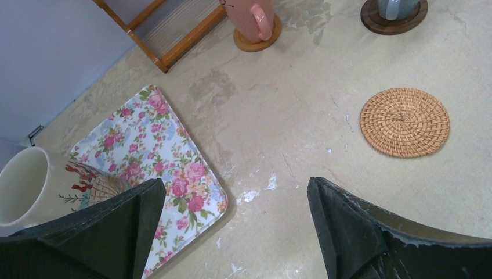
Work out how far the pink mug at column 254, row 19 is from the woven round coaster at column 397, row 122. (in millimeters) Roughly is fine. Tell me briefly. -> Straight line: 247 millimetres.
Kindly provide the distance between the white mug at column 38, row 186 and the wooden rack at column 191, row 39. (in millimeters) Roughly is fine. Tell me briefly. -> They're about 337 millimetres apart.
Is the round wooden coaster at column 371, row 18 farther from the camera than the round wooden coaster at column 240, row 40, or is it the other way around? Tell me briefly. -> The round wooden coaster at column 240, row 40 is farther.
